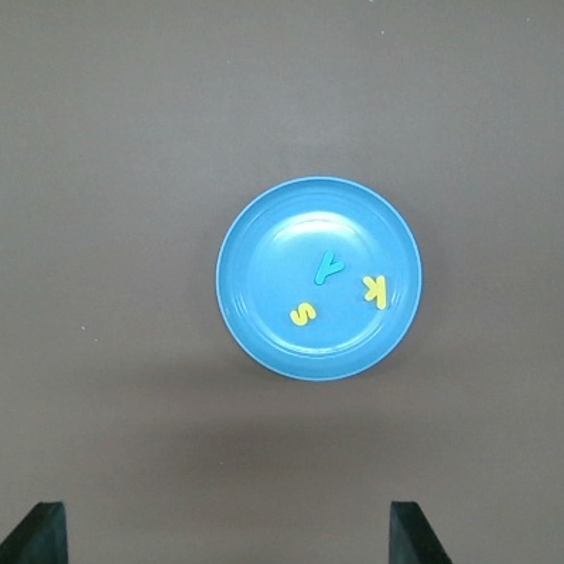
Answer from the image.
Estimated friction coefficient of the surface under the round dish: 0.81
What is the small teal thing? A letter Y
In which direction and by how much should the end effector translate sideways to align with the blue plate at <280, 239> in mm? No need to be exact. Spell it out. right: twenty-five millimetres
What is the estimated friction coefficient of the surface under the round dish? The estimated friction coefficient of that surface is 0.81.
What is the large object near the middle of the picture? A blue plate
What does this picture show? A round blue plate holding three small letters, two yellow and one teal, sits on a plain grey-brown surface, with two dark gripper fingers at the bottom edge.
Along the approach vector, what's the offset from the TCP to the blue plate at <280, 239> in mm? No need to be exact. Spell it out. three hundred eighty-six millimetres
